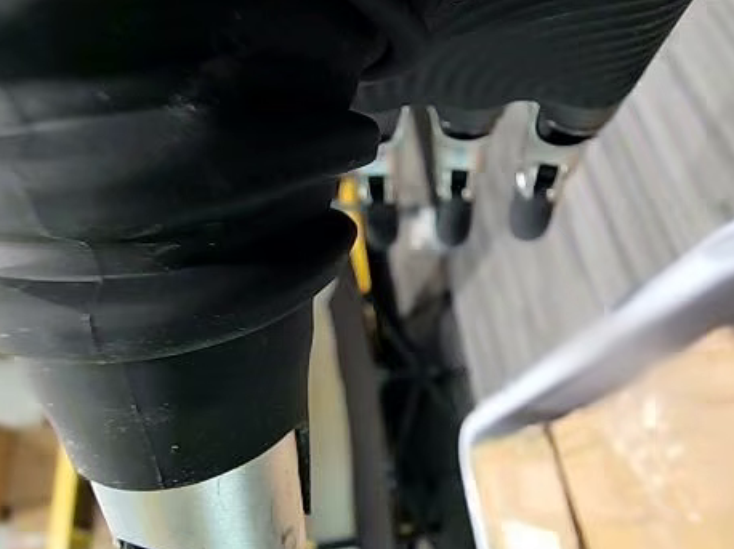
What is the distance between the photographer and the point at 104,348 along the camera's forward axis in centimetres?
5.9

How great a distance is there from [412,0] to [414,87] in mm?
32

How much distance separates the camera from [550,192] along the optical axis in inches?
6.12

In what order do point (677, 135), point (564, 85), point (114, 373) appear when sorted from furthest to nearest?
1. point (677, 135)
2. point (564, 85)
3. point (114, 373)

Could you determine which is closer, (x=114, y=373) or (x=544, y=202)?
(x=114, y=373)

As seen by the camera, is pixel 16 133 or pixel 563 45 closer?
pixel 16 133

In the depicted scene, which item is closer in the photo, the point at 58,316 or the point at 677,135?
the point at 58,316

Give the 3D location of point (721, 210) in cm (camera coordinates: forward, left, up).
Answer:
(68.5, -51.2, 9.2)

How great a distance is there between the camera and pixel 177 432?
0.07 m

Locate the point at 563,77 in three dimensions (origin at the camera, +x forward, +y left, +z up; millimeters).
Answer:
(94, -38, 38)

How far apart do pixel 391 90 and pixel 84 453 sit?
0.08m

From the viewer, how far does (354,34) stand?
63 millimetres

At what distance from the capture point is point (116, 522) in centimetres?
7.8

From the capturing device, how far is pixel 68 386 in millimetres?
66

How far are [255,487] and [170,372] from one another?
0.03m

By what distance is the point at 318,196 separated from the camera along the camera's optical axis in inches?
2.84

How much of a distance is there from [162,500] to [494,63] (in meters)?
0.09

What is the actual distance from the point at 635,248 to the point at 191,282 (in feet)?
2.98

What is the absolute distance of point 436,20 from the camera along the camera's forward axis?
73mm

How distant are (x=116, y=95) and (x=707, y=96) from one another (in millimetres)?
873

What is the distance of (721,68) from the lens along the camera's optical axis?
68.3 centimetres

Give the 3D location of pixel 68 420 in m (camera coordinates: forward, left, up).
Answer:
(0.069, 0.042, -0.021)

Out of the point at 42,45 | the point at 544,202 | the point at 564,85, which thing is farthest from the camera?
the point at 544,202
